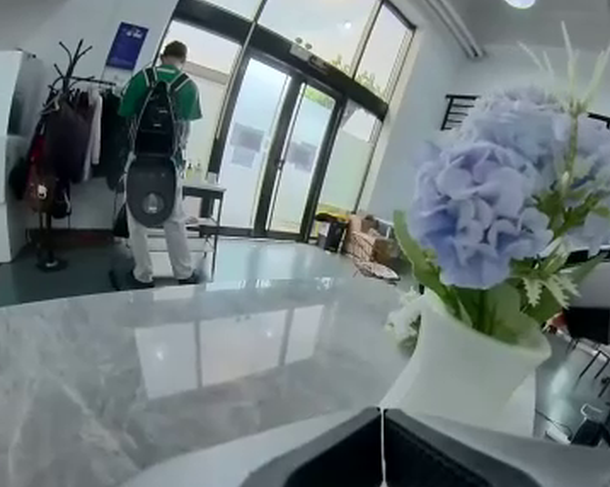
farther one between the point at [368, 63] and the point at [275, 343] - the point at [368, 63]
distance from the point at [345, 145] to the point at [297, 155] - 2.8 feet
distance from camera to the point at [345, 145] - 13.4 feet
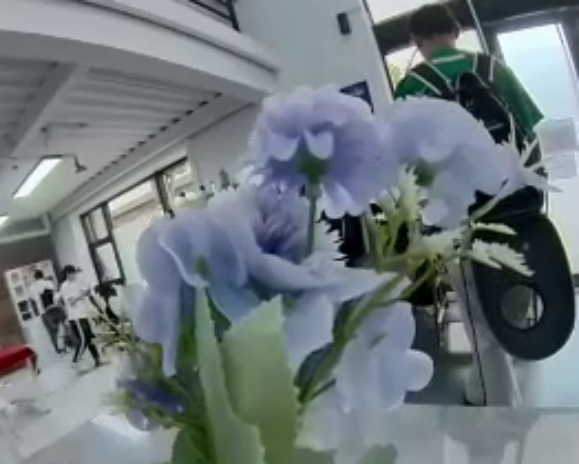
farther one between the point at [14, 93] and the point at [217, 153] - the point at [217, 153]
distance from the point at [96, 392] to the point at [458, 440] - 12.5 feet
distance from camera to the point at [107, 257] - 15.9 feet
